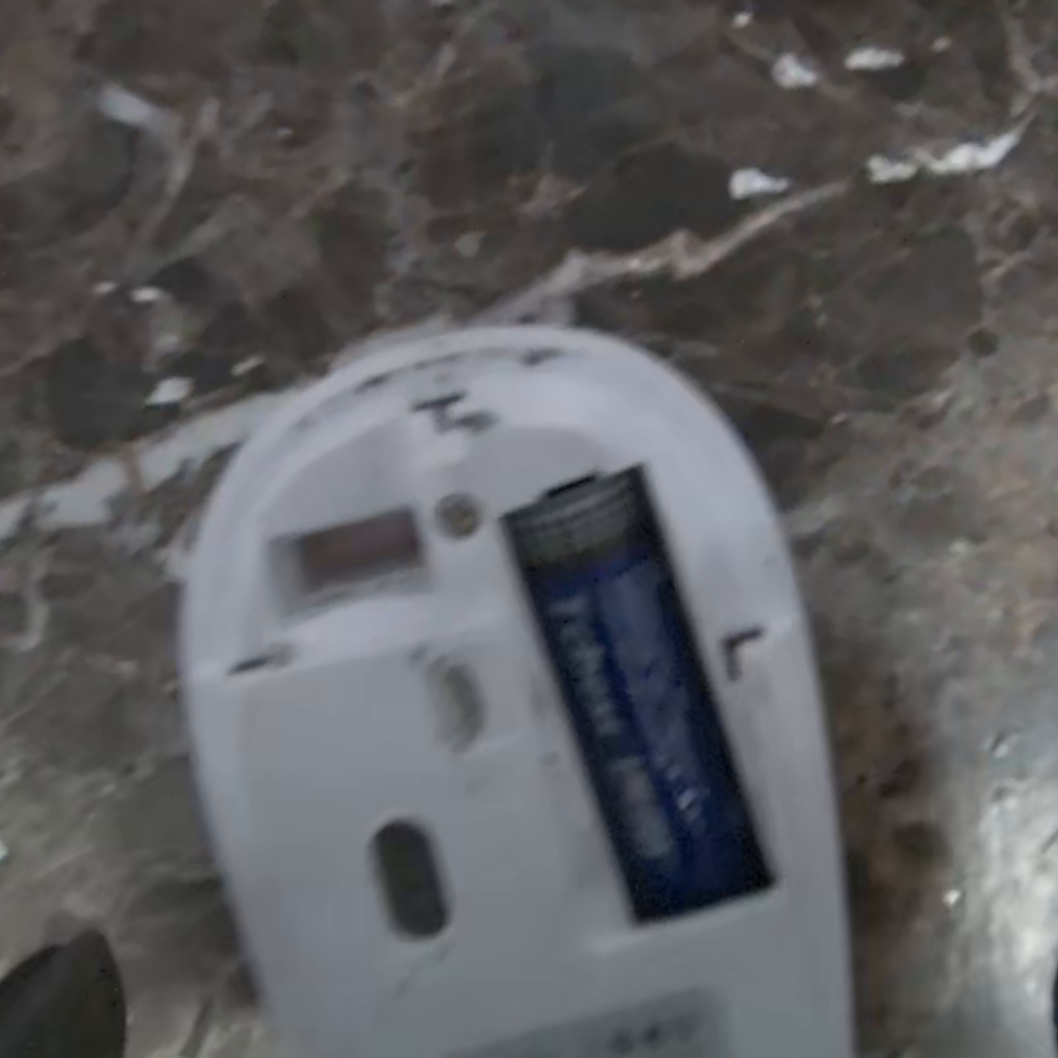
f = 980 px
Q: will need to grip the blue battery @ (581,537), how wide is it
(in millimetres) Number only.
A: 13
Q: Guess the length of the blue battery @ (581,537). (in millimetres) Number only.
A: 39
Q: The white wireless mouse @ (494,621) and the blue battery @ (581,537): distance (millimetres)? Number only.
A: 11
